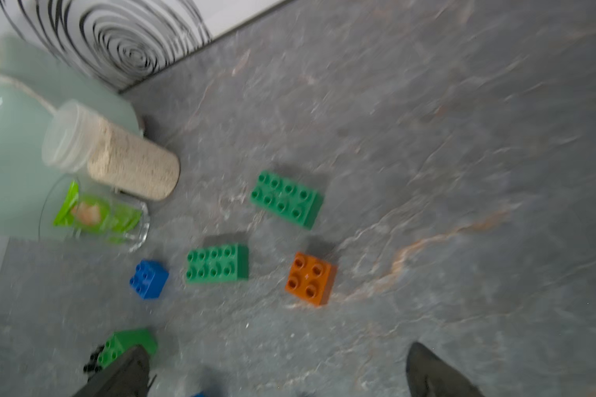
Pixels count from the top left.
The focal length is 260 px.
The sideways correction needed to align the end effector with the green packet is 0.230 m left.
Projected onto the approach axis, the distance from the fingertips to the green packet comes to 0.212 m.
The range from the camera to the orange brick located at 310,281 is 0.208 m.
The orange brick located at 310,281 is positioned to the gripper's right.
